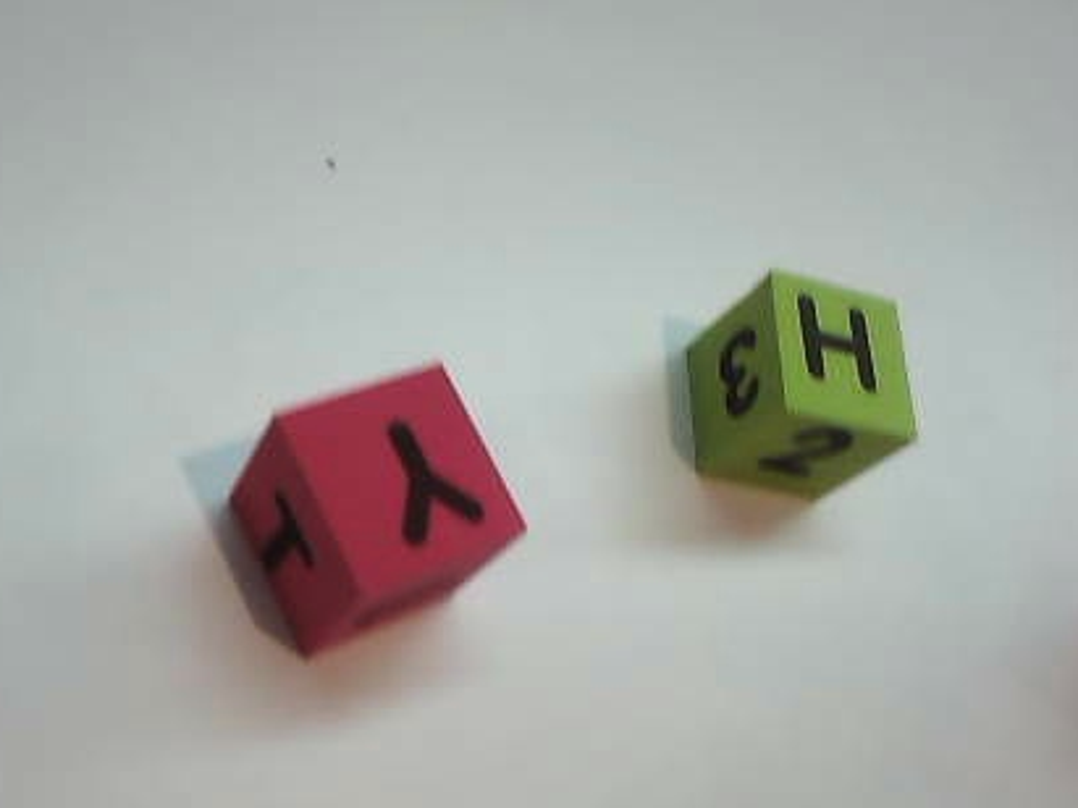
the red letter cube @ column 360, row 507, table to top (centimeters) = 5
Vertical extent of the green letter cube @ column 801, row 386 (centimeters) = 5
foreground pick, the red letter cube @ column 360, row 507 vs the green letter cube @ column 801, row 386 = red letter cube
